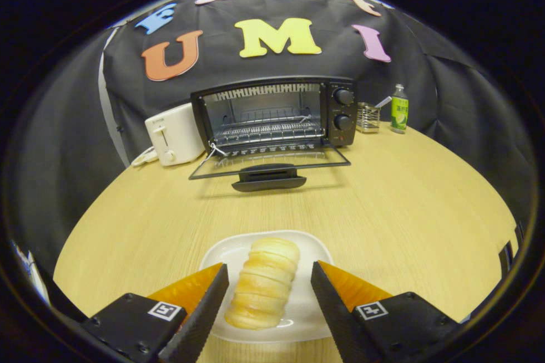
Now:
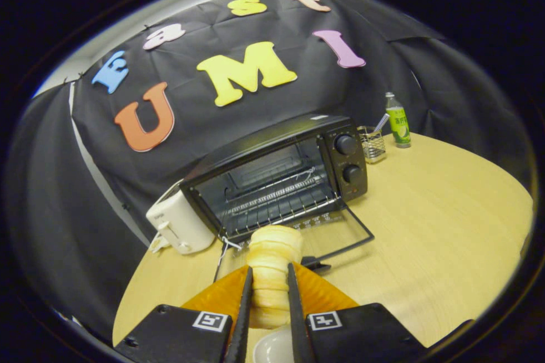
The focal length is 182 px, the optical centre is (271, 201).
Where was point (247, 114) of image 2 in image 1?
[265, 68]
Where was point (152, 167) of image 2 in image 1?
[160, 94]
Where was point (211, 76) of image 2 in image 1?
[245, 33]
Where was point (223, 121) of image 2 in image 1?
[241, 69]
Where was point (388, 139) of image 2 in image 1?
[385, 124]
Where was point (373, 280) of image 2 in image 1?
[340, 202]
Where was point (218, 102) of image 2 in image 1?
[242, 54]
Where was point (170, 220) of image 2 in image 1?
[166, 126]
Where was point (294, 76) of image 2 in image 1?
[319, 51]
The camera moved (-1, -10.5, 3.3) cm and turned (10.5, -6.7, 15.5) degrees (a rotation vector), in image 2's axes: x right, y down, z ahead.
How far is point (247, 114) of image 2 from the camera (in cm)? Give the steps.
Same point in image 1: (265, 68)
Lens distortion: too large to triangulate
Depth: about 60.7 cm
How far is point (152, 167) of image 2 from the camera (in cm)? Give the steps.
Same point in image 1: (160, 94)
Lens distortion: too large to triangulate
Depth: about 66.7 cm
